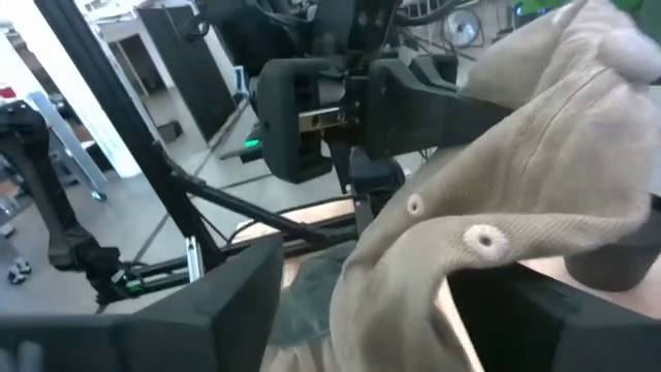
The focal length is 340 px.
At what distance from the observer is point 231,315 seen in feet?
0.21

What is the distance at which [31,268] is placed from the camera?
3.02 m

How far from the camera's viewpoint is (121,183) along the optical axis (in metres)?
4.34

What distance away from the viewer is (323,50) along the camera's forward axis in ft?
0.76

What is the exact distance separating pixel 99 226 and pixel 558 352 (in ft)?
13.46

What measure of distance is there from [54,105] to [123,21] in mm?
1294

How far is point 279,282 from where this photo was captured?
9.7cm

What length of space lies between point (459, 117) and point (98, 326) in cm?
18.2

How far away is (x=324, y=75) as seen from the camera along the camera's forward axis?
6.94 inches

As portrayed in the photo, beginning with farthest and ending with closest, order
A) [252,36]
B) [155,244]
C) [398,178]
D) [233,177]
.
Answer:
[233,177] > [155,244] > [398,178] > [252,36]

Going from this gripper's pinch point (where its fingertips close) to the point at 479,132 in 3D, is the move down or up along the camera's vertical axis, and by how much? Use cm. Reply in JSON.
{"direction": "up", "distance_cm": 4.8}

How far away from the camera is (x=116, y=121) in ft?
1.69

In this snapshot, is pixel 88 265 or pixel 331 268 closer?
pixel 331 268

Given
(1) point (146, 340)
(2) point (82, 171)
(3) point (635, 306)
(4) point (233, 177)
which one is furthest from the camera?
(2) point (82, 171)

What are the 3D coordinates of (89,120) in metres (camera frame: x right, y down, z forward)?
(-2.855, -0.797, 3.913)

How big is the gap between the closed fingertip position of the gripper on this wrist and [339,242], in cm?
55.8

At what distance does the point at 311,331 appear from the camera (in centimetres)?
42.1

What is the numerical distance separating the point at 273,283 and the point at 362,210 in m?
0.60

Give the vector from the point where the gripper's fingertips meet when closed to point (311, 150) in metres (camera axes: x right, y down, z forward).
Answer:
(-0.021, -0.039, 0.074)

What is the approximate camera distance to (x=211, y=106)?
4.57m

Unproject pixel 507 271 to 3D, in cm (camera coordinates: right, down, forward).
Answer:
(4.2, 2.0, 8.0)

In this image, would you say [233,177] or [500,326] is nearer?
[500,326]

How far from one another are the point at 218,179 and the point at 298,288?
298.8cm

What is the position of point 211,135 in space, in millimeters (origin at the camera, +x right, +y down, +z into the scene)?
(-1596, -693, 4447)

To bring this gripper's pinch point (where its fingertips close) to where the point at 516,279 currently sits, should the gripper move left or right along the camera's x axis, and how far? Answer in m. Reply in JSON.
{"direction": "right", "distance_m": 0.030}

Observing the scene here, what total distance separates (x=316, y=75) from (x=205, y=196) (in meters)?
0.48

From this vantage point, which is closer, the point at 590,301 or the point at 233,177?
the point at 590,301
